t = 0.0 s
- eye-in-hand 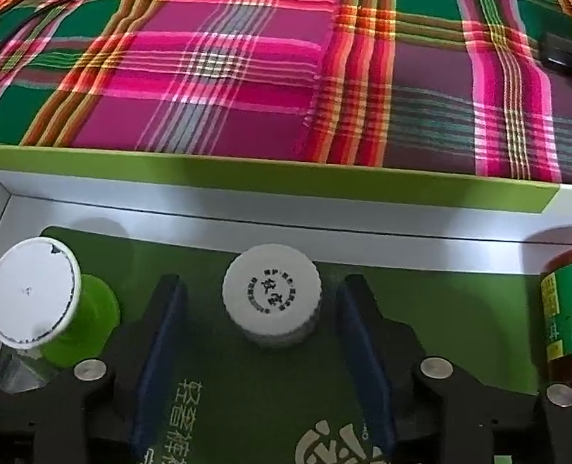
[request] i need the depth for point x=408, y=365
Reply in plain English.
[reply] Somewhere near 8.4 centimeters.
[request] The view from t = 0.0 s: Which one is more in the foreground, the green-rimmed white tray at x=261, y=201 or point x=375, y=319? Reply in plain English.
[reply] point x=375, y=319
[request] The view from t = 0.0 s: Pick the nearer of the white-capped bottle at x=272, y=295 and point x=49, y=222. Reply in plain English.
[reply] The white-capped bottle at x=272, y=295 sits closer.
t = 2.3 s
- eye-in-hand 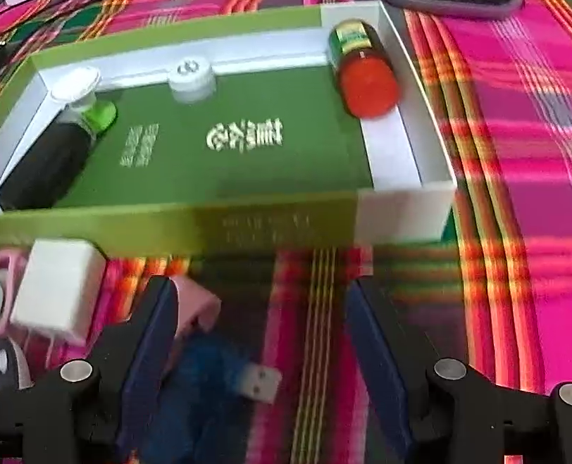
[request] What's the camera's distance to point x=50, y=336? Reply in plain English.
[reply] Somewhere near 15.6 centimeters.
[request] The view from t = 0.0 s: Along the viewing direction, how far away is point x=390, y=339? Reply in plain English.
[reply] It's about 9.2 centimeters away.
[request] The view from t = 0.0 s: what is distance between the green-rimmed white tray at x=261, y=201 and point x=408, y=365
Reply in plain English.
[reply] 6.9 centimeters or so.
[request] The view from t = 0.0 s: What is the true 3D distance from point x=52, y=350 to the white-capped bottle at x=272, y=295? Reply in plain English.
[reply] I get 6.8 centimeters.
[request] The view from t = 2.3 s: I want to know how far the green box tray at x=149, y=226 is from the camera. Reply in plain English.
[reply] 16.2 centimeters.
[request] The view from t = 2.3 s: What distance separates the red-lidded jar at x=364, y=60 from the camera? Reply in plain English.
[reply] About 20.1 centimeters from the camera.
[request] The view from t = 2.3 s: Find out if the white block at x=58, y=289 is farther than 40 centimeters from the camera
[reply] no
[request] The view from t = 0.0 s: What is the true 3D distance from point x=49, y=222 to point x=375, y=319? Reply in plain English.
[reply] About 12.5 centimeters, straight-line.
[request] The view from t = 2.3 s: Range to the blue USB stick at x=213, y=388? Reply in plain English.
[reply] I'd estimate 13.6 centimeters.
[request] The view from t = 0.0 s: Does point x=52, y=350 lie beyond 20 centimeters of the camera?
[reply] no
